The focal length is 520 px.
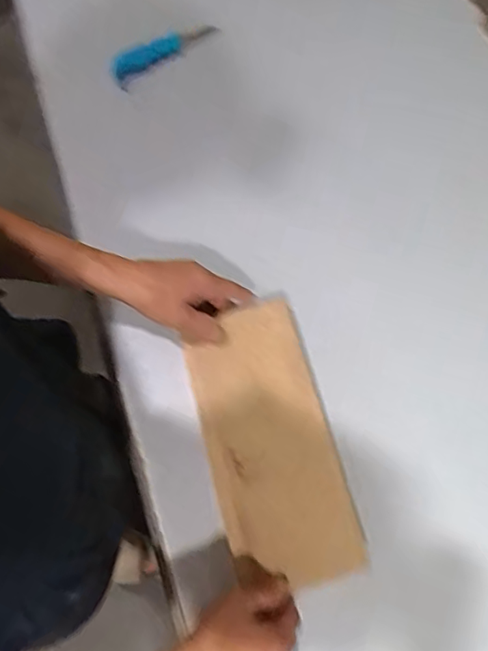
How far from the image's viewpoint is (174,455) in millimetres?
576

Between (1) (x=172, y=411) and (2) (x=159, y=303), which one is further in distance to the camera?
(1) (x=172, y=411)

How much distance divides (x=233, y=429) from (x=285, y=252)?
17.75 inches

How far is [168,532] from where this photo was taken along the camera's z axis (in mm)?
559

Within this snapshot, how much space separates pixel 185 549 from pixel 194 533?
0.76 inches

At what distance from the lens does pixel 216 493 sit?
1.819 ft

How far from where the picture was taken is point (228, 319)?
1.977 feet

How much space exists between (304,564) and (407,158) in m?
0.632

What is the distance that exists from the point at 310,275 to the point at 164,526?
1.770 ft

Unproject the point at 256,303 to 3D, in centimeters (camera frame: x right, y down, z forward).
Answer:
(1.5, -2.6, 61.2)

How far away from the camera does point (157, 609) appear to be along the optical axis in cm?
128.4

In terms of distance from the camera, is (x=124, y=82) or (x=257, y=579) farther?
(x=124, y=82)

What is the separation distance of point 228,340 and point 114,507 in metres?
0.215

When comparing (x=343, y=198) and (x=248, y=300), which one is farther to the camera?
(x=343, y=198)

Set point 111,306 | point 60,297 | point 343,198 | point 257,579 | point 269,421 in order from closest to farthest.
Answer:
point 257,579
point 269,421
point 111,306
point 60,297
point 343,198

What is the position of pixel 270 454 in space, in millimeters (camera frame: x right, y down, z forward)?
(28, 137, 556)

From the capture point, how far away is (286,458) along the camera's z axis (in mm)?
553

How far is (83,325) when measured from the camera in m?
0.752

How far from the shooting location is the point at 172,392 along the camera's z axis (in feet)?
1.939

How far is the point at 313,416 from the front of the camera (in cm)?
56.9

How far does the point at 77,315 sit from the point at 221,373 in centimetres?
27.7

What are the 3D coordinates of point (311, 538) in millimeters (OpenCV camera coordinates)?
(68, 214, 524)

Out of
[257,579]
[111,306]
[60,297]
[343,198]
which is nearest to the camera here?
[257,579]
